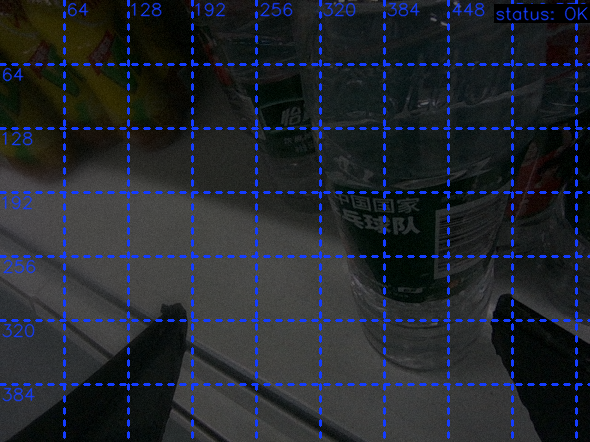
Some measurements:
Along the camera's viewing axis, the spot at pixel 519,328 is 0.087m out.
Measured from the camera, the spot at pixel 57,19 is 0.286m away.
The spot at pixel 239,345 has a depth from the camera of 0.229m.
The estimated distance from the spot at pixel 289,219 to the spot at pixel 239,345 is 0.103m.
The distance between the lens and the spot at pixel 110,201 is 0.360m.
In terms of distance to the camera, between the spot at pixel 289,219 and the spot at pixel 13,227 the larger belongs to the spot at pixel 13,227.
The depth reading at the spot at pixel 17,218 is 0.379m.
